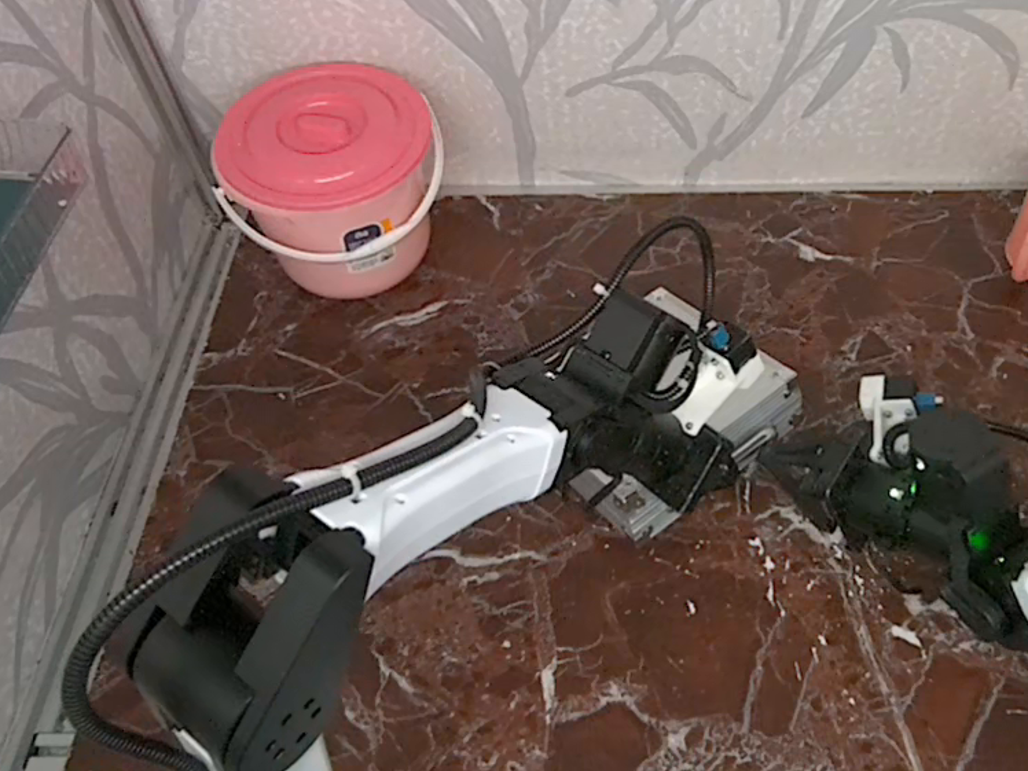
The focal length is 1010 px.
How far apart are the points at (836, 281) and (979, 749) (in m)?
0.507
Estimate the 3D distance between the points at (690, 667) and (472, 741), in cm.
19.2
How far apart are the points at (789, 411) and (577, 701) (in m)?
0.313
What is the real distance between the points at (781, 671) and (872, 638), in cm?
8.6
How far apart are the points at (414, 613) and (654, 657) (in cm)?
21.9
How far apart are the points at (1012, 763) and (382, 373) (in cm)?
69.8
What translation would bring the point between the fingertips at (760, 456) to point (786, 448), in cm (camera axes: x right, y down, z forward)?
2.0, -1.0, -1.9
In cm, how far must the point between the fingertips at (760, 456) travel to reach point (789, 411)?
6.8
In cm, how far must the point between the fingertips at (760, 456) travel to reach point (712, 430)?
10.2
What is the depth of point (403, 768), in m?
0.821
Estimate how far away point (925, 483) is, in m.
0.724
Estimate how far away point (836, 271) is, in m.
1.162
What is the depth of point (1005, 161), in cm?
125.7
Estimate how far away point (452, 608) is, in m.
0.907
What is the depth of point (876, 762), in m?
0.824
